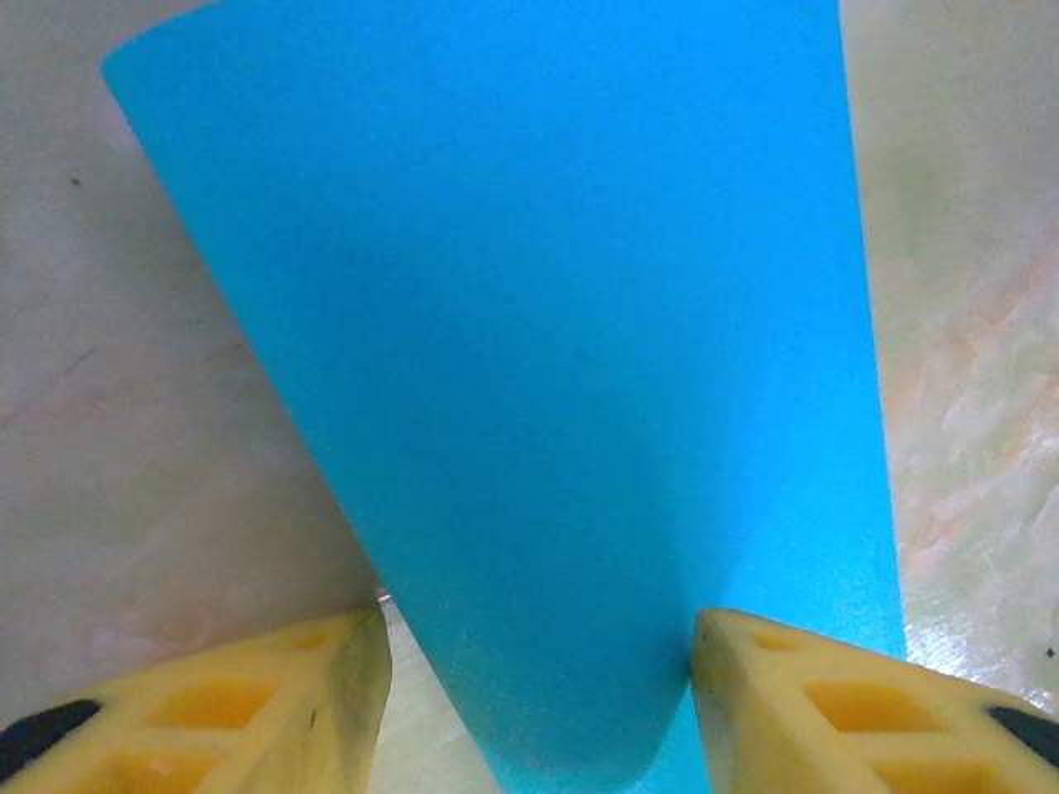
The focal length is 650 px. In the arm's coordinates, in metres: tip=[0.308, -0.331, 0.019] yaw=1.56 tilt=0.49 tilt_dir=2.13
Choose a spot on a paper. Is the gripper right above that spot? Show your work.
Paper: at (546, 331)
Where the gripper would land: (530, 591)
Gap right in the picture ≈ 0.002 m
Gap up in the picture ≈ 0.040 m
Picture right, in the arm's axes = (cos(yaw), sin(yaw)) = (cos(1.56), sin(1.56)) = (0.011, 1.000)
Picture up, in the arm's axes = (-sin(yaw), cos(yaw)) = (-1.000, 0.011)
Move = gap right · picture right + gap up · picture up = 0.002 · (0.011, 1.000) + 0.040 · (-1.000, 0.011) = (-0.040, 0.002) m
New position = tip + move = (0.308, -0.331) + (-0.040, 0.002) = (0.268, -0.329) m
Distance to move = √((-0.040)² + 0.002²) = 0.040 m
Lined up (within 0.02 m)? 0.040 ≥ 0.02, so no
